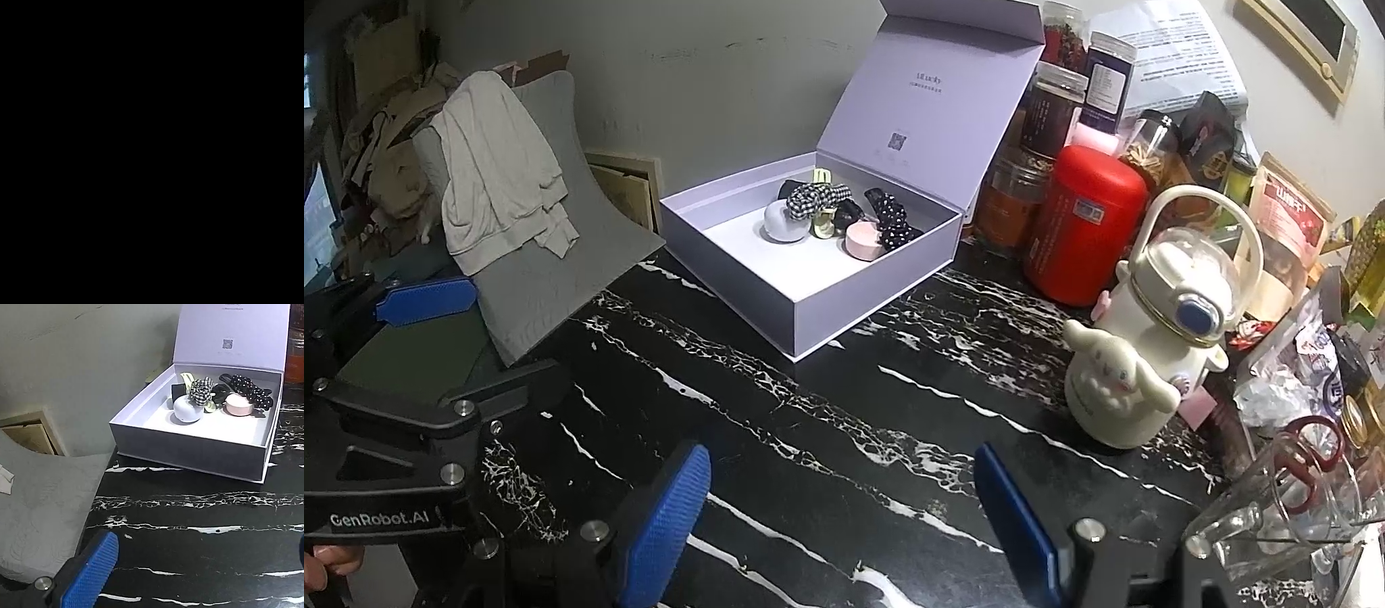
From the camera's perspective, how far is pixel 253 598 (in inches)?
7.57

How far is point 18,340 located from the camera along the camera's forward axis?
70.0cm

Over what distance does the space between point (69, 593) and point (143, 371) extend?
69.5 cm

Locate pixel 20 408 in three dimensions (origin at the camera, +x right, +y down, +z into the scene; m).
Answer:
(-0.543, -0.184, 0.892)

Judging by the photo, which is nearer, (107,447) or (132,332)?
(132,332)

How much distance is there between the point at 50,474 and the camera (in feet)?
2.796

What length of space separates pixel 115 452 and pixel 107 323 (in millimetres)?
429

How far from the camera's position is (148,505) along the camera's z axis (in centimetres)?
31.1

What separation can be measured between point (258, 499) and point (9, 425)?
101.7cm

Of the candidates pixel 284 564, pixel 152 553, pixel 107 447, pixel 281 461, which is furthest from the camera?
pixel 107 447

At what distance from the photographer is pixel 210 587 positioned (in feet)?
0.700

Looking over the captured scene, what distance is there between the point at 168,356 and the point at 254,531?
55.1 cm

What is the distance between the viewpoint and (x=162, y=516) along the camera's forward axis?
0.960 feet

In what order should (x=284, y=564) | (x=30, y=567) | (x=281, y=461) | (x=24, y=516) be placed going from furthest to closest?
(x=24, y=516)
(x=30, y=567)
(x=281, y=461)
(x=284, y=564)

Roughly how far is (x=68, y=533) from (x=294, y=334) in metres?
0.742

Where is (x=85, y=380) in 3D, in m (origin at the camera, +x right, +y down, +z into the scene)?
(-0.224, -0.238, 0.761)

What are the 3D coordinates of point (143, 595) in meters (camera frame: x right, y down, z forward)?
(-0.016, 0.139, 0.224)

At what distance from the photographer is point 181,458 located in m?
0.336

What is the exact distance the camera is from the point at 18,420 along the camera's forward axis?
0.919 metres

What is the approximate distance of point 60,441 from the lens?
960 mm

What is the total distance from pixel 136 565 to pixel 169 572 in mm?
38
